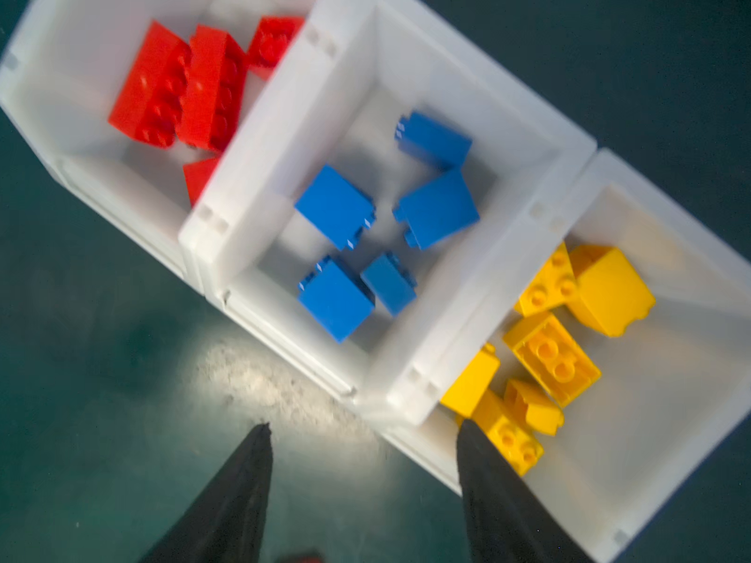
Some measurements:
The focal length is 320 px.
jaws left of the blue brick at column 388, row 280?

yes

Look at the small red lego at column 147, row 110: is the blue brick at column 388, row 280 to its left or its right in the photo?

right

Which horizontal direction does the small red lego at column 147, row 110 take toward the blue lego at column 332, row 204 in this image, right or left?

right

From the small red lego at column 147, row 110, which vertical direction in the image leads to the blue brick at column 388, row 280? Say up or down.

down

To reach the blue lego at column 332, row 204 in this image, which way should the small red lego at column 147, row 110 go vertically?

down

